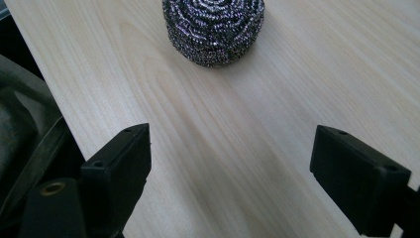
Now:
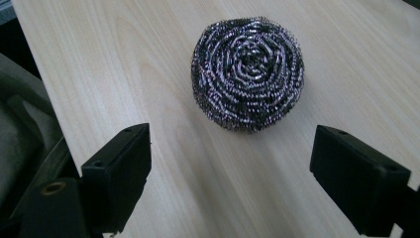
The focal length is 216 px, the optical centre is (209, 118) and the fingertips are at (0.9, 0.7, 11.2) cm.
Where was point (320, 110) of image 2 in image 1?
[289, 44]
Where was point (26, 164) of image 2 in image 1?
[20, 147]
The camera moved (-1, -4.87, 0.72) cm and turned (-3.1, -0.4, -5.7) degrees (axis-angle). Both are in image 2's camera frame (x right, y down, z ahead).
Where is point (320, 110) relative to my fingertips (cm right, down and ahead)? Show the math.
Match in image 1: (289, 44)
Lens distortion: small
Corrected for the turn = (289, 44) rotated by (3.1, 0.4, 5.7) degrees = (300, 39)
Parallax in y = 39 - 110 = -71 px
Pixels from centre = 39 - 118 = -79 px
Depth = (focal length * move down - pixels from centre * move ahead) / parallax = (216 * (-4.87) - (-79) * 0.72) / (-71) = (-1051.92 - (-56.88)) / (-71) = -995.04 / (-71) = 14.0 cm
Right of the camera = (x - centre x) * depth / focal length = (320 - 209) * 14.0 / 216 = 7.2 cm
Down from the camera = (y - centre y) * depth / focal length = (110 - 118) * 14.0 / 216 = -0.5 cm
From the fingertips = (right, down, depth) - fingertips = (7.2, -0.5, 14.0) - (0.9, 0.7, 11.2) = (6.3, -1.2, 2.8) cm
If I closed now, would that point be between the fingertips? no
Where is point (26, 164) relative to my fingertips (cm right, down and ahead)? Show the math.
Match in image 1: (20, 147)
Lens distortion: small
Corrected for the turn = (20, 147) rotated by (3.1, 0.4, 5.7) degrees = (22, 116)
Parallax in y = 116 - 164 = -48 px
Pixels from centre = 116 - 118 = -2 px
Depth = (focal length * move down - pixels from centre * move ahead) / parallax = (216 * (-4.87) - (-2) * 0.72) / (-48) = (-1051.92 - (-1.44)) / (-48) = -1050.48 / (-48) = 21.9 cm
Right of the camera ≈ -18.8 cm
Down from the camera ≈ 4.6 cm
From the fingertips = (right, down, depth) - fingertips = (-18.8, 4.6, 21.9) - (0.9, 0.7, 11.2) = (-19.7, 3.9, 10.7) cm
If I closed now, would that point be between the fingertips? no
